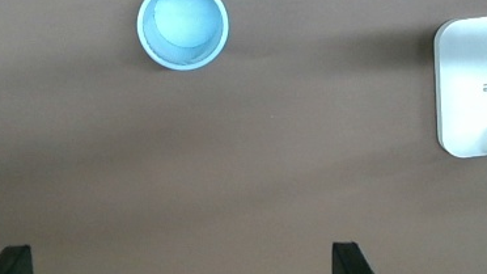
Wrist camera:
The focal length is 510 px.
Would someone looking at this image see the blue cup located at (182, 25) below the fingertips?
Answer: no
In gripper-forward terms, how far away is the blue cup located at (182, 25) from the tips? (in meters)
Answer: 0.434 meters
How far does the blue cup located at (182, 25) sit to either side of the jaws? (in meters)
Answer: left 0.024 meters
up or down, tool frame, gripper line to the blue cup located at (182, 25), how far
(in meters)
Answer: up 0.059 meters
